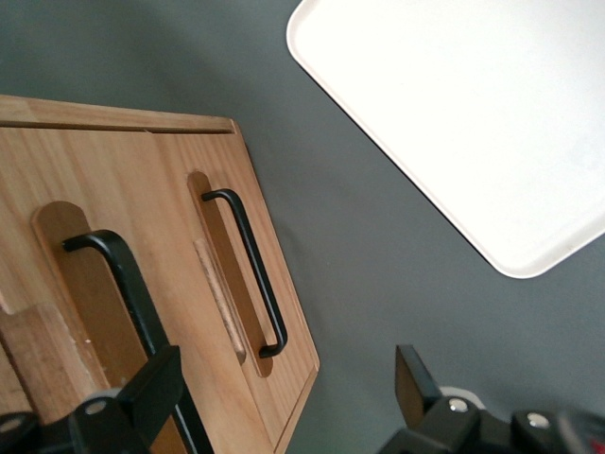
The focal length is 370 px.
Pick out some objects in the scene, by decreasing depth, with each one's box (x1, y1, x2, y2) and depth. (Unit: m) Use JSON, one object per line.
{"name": "white tray", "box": [287, 0, 605, 278], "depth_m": 0.364}
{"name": "wooden cabinet", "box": [0, 96, 319, 454], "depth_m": 0.190}

